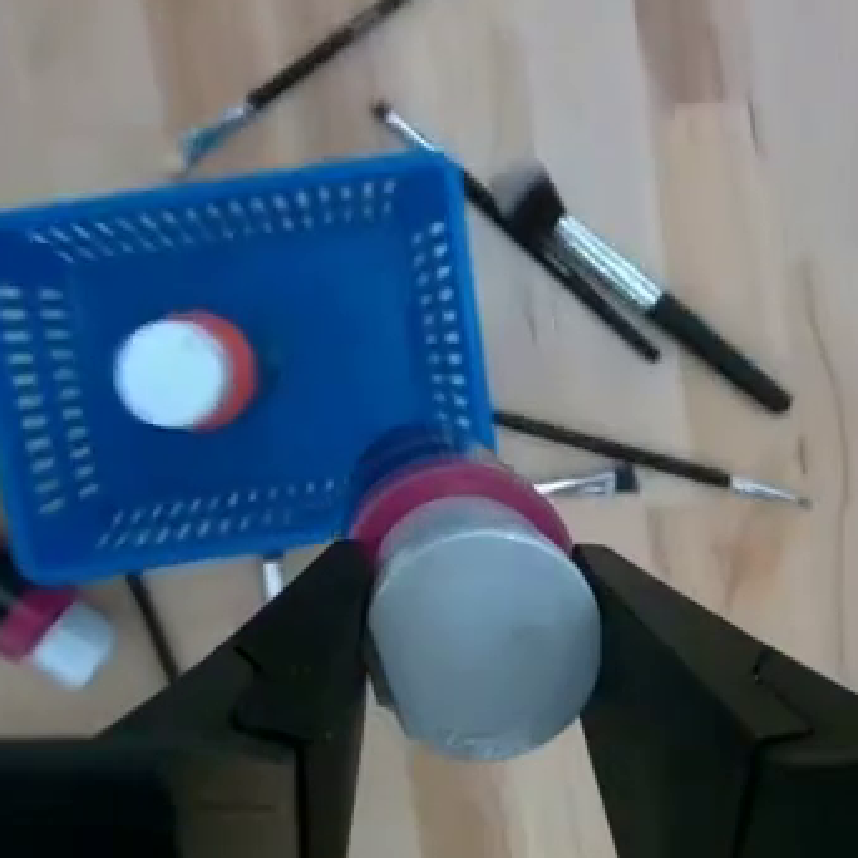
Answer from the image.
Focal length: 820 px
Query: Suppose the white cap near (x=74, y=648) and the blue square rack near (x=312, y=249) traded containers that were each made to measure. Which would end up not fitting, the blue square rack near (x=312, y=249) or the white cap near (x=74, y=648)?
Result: the blue square rack
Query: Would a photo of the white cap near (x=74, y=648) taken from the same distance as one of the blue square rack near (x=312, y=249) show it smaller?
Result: yes
